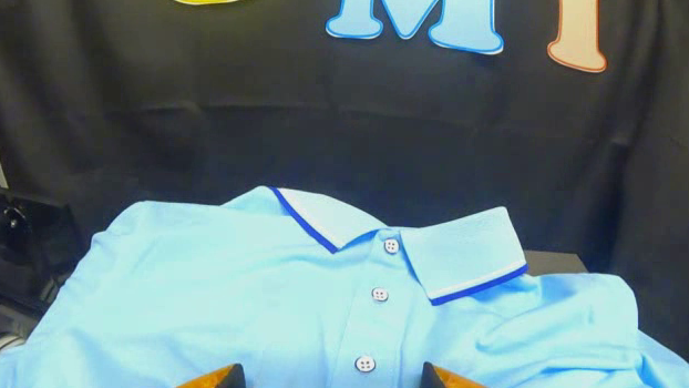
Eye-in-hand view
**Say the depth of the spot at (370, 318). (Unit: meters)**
Around 0.174 meters

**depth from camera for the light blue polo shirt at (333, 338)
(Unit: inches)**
Around 6.3 inches

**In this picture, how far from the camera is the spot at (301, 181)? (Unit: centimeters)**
Around 83.2 centimeters

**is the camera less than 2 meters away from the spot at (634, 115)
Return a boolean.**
True

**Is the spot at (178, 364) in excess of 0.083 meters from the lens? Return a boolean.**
True

